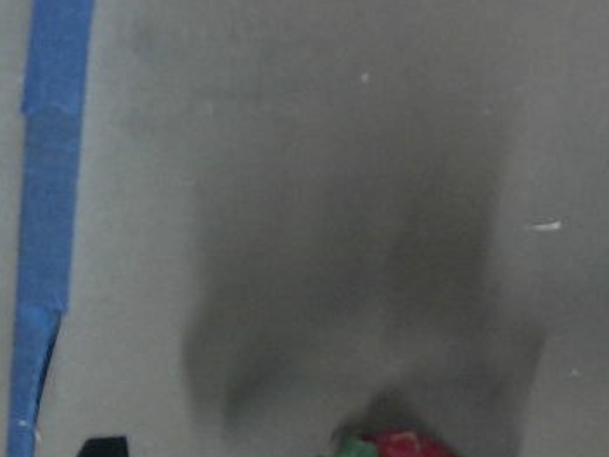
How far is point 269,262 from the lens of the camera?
0.498 feet

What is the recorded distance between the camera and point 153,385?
163mm

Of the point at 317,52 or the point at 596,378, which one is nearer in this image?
the point at 317,52

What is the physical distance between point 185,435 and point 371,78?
82 mm

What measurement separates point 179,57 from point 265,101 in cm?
1.7

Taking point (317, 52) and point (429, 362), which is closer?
point (317, 52)

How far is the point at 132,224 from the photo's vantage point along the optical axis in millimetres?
149

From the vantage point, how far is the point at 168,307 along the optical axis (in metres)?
0.16

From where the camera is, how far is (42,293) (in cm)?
15.5

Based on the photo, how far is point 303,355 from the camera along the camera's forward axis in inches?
6.29

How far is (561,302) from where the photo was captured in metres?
0.15

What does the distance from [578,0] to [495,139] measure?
0.03 meters

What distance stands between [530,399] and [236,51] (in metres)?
0.09

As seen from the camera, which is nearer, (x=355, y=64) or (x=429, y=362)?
(x=355, y=64)

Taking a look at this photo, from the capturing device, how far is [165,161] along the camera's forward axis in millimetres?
144

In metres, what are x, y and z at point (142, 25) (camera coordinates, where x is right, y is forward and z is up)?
(-0.028, 0.134, 0.035)

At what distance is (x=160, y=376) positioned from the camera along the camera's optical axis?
0.16 meters

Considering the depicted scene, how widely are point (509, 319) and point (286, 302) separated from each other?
43 millimetres

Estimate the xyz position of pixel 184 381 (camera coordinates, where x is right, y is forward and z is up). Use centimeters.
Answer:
(-2.4, 16.3, -3.0)

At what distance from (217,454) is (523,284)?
0.07 meters

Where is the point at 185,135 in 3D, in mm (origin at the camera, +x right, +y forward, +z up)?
(-21, 142, 16)
